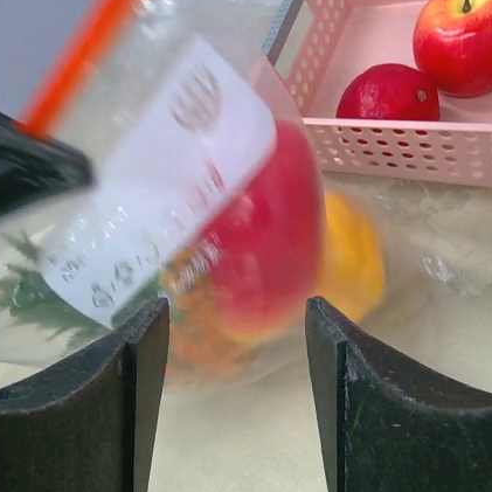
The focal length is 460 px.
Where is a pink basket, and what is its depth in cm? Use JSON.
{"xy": [366, 11], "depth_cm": 45.3}
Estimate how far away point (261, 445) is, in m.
0.337
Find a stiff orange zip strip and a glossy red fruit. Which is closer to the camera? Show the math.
Stiff orange zip strip: at (101, 29), depth ≈ 17.6 cm
Glossy red fruit: at (389, 92), depth ≈ 31.8 cm
Compare the depths: 17.6 < 31.8
Answer: stiff orange zip strip
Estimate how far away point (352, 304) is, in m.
0.283
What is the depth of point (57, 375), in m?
0.084
